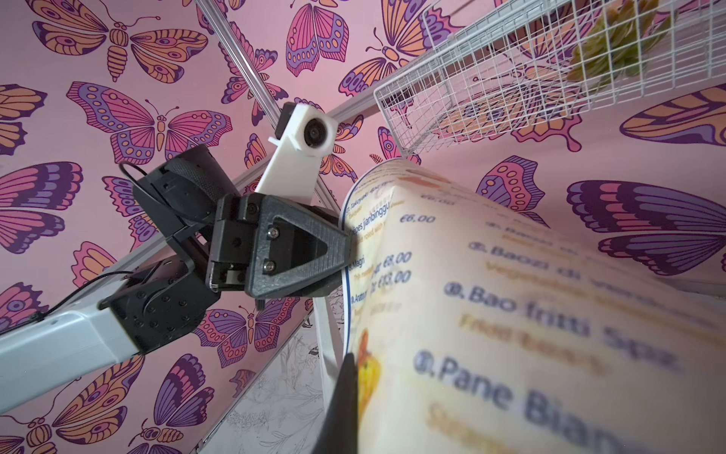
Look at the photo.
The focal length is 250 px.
**What's the length of the vector from the spot at [165, 20] to the spot at [86, 430]?
A) 142 cm
B) 51 cm
C) 85 cm**
C

**Is the spot at [575, 175] set back farther from the camera than the spot at [165, 20]?
A) Yes
B) No**
B

**What's the camera's distance to the spot at [103, 25]?
A) 32 cm
B) 54 cm**
B

**am i right that the spot at [86, 430] is further from camera than the spot at [260, 246]
A) No
B) Yes**
B

